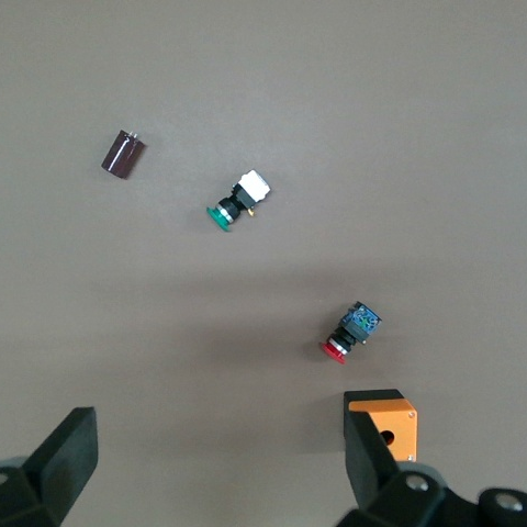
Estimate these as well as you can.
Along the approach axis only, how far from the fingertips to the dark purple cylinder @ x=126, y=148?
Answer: 36.6 cm
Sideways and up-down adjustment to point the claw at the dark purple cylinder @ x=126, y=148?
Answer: left by 13.7 cm / up by 15.8 cm
